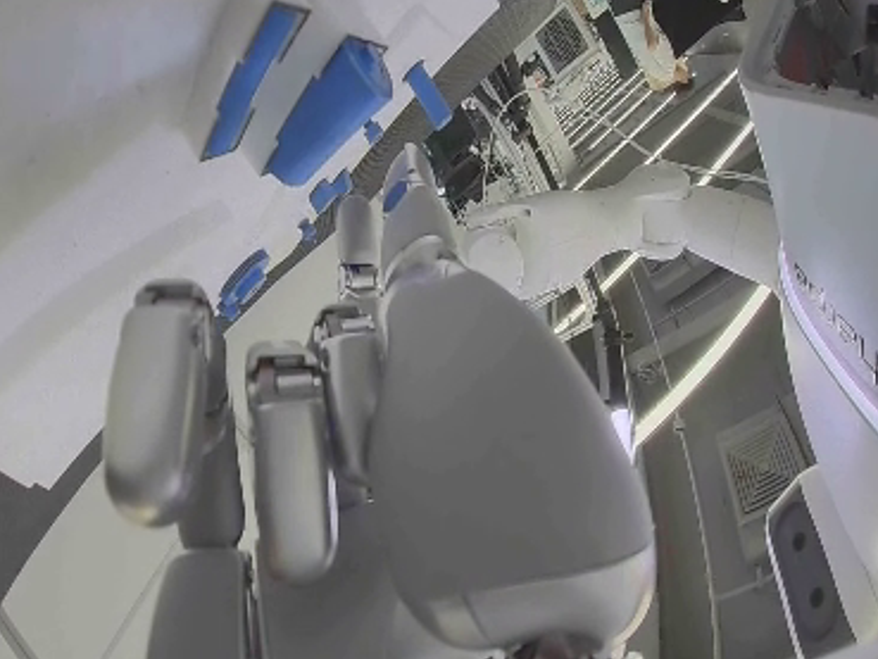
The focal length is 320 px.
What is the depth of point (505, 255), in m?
0.39
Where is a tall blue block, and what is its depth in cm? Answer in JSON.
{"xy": [324, 108], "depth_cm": 11.5}
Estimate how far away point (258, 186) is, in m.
0.18
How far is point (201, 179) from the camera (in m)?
0.12
